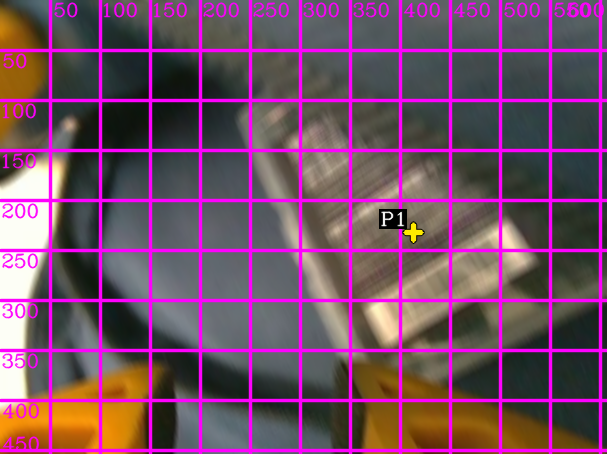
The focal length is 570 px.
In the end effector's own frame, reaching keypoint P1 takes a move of 33 millimeters right, 10 millimeters up and 34 millimeters forward.
